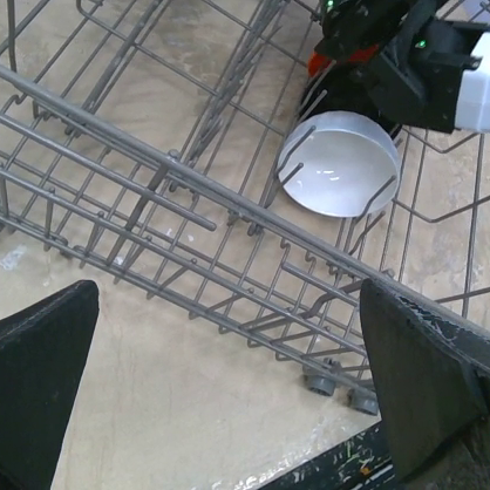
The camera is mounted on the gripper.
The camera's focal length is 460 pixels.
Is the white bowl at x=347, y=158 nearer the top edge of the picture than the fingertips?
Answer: Yes.
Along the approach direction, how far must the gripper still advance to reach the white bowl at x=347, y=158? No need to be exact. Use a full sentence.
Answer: The forward distance from the fingertips along the gripper's axis to the white bowl at x=347, y=158 is 27 centimeters.
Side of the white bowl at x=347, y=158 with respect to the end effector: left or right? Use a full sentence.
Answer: Compared with the jaws, the white bowl at x=347, y=158 is off to the right.
